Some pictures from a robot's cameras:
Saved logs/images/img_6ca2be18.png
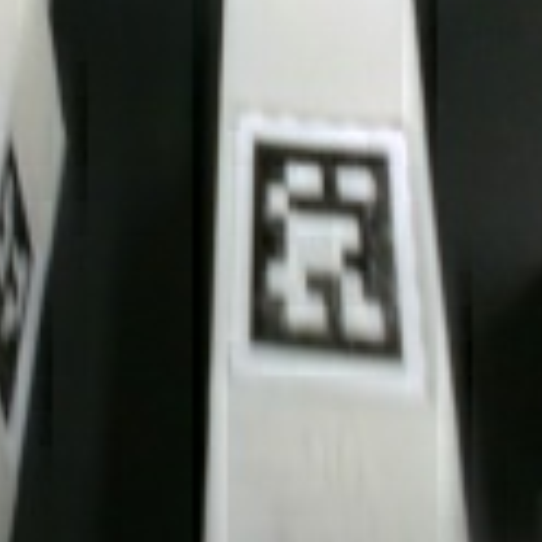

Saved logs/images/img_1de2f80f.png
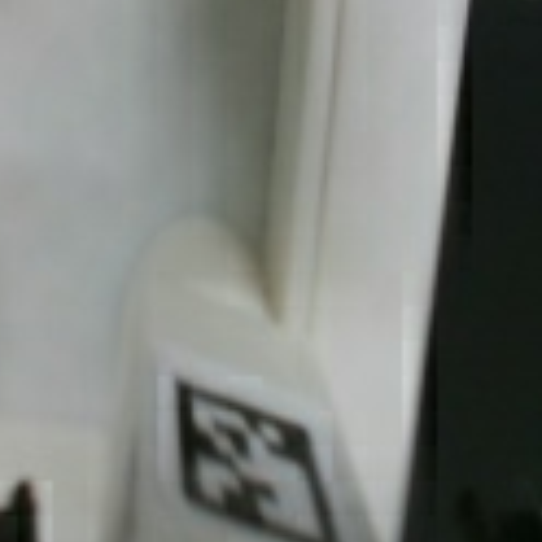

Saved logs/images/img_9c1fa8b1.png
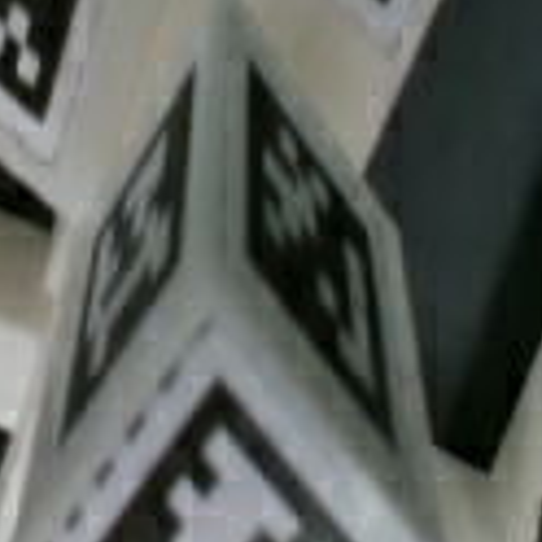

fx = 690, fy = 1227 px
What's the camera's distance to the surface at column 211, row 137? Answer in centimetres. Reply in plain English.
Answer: I'd say 6.4cm.
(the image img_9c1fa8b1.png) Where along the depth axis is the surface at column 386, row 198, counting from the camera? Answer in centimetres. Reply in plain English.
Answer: Close to 21.2cm.
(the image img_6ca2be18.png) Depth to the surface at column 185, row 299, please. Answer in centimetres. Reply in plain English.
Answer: Roughly 12.7cm.
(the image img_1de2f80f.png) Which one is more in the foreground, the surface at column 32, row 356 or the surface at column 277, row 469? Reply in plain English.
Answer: Pretty sure it's the surface at column 277, row 469.
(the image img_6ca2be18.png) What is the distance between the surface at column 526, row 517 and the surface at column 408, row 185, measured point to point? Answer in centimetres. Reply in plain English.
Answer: They're about 4.0cm apart.
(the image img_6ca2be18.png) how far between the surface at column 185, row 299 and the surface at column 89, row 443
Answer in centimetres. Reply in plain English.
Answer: Around 2.3cm.
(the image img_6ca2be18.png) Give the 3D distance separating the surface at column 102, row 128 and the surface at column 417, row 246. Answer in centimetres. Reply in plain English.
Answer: The distance is about 7.0cm.
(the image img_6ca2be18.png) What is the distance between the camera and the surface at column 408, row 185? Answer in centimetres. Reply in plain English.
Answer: It's about 10.1cm away.
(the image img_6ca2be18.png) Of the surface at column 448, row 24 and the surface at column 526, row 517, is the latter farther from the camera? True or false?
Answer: False.
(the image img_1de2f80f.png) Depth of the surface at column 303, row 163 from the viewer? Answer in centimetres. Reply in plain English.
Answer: Looks like 12.3cm.
